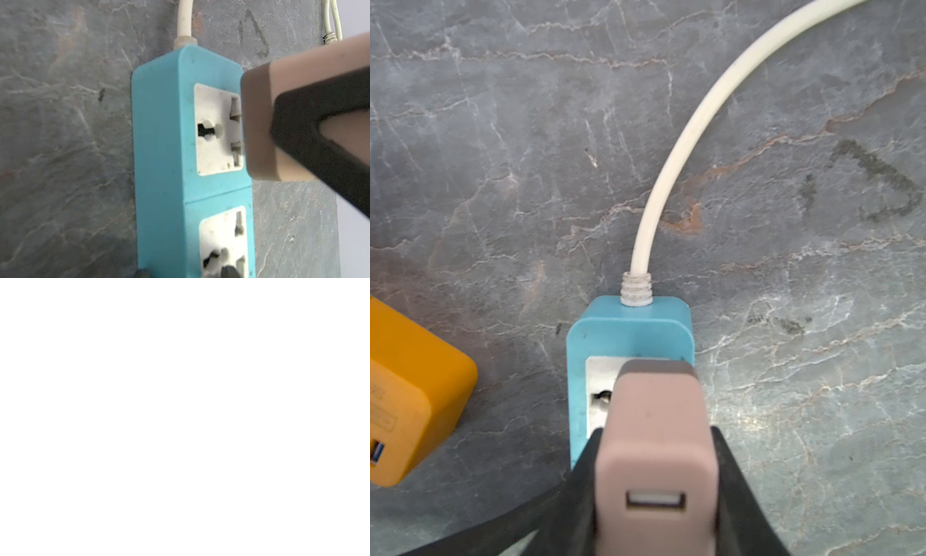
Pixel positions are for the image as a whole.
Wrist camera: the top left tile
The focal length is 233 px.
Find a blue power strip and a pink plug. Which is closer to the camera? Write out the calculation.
Blue power strip: pixel (168, 167), depth ≈ 8.9 cm
Pink plug: pixel (352, 60), depth ≈ 6.7 cm
Compare the depths: 6.7 < 8.9
Answer: pink plug
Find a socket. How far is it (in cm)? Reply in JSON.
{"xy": [217, 129], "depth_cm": 9.9}
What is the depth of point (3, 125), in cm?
7.2
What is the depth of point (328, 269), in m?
0.31
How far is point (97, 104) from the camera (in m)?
0.09
